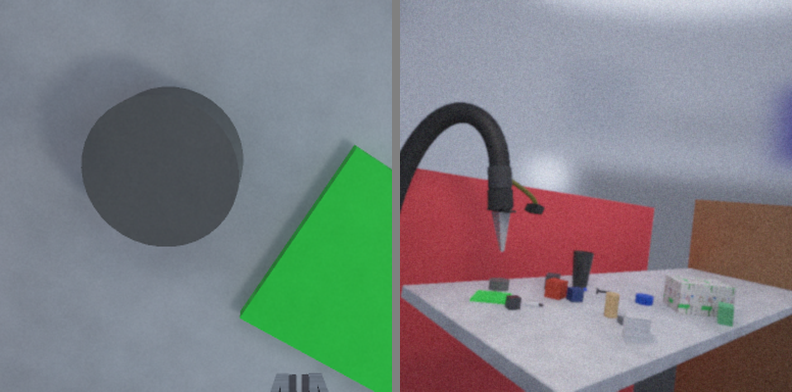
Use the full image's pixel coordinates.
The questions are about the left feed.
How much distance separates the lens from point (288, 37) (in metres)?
0.206

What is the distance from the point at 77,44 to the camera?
0.716 feet

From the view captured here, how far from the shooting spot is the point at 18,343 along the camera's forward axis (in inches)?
10.22

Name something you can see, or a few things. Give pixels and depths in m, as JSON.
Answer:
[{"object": "tile", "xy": [379, 279], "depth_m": 0.221}, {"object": "cylinder", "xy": [163, 166], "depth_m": 0.200}]

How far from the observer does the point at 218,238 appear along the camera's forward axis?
0.763 feet

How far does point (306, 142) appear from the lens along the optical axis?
0.216 metres

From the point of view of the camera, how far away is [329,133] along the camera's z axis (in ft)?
0.701

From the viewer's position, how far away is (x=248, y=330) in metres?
0.243

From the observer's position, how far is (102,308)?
0.249 m
